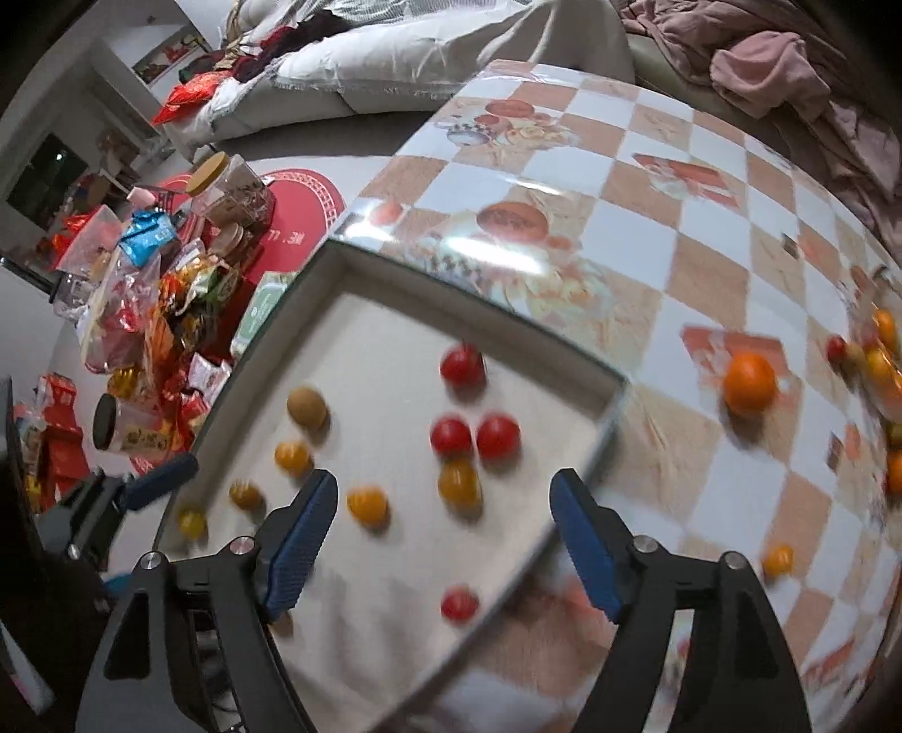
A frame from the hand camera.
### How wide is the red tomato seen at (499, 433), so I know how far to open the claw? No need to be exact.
2 cm.

